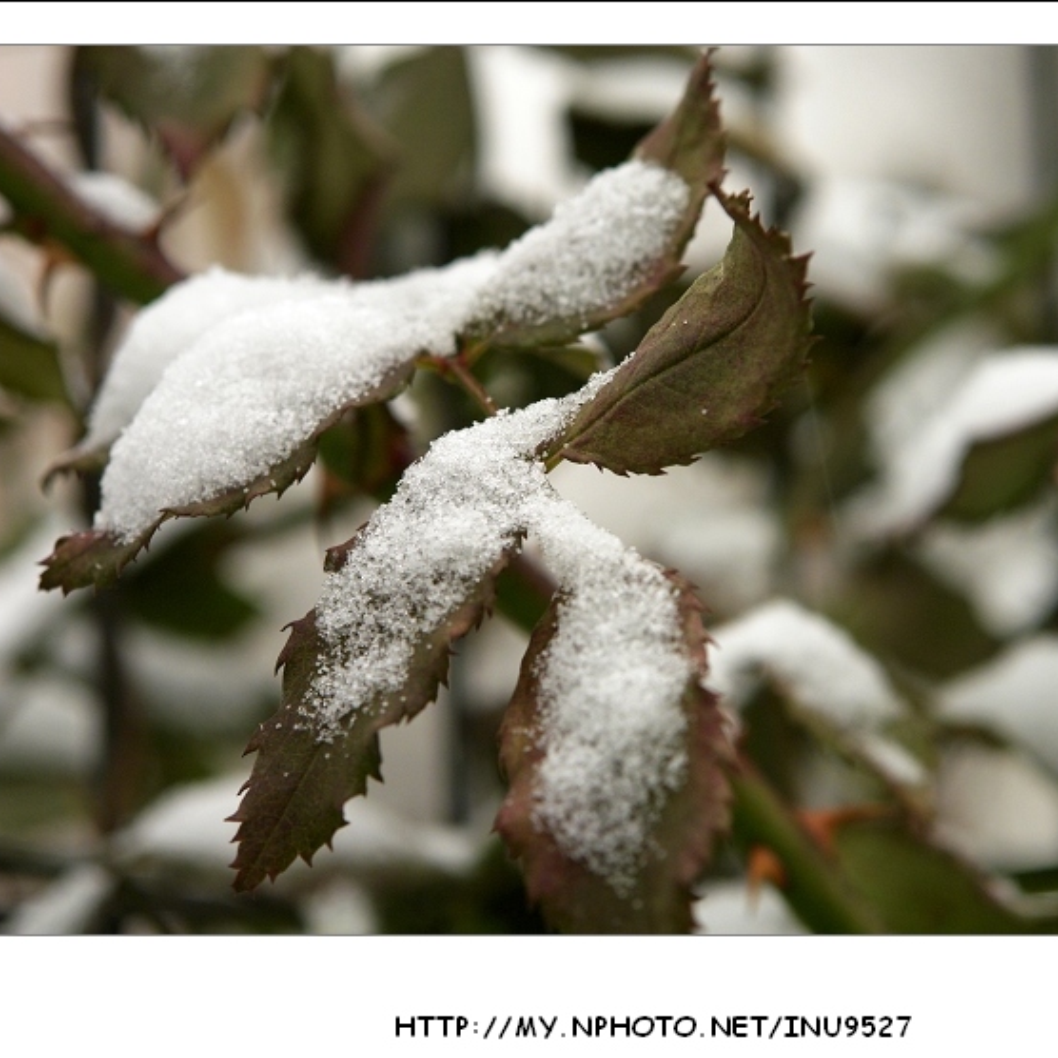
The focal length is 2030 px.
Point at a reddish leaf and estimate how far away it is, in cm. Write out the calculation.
Pixel: (670, 824)
Opposite edges: (609, 931), (666, 573)
Size in the image = √((666 − 609)² + (931 − 573)²) = 363 px
Actual size ≈ 3.4 cm
Depth = focal length × actual size ÷ size in the image = 2030 × 3.4 ÷ 363 = 19.0 cm
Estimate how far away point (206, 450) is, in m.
0.197
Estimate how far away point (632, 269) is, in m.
0.209
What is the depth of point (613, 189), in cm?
21.4
